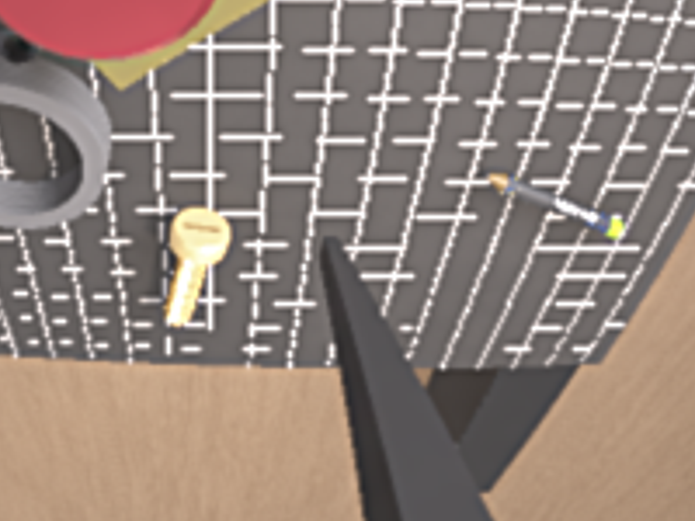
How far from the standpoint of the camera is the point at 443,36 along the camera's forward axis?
1.160 feet

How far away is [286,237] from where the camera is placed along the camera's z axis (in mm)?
451

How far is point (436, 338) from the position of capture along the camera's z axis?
0.55 metres

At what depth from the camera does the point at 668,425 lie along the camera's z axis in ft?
8.20
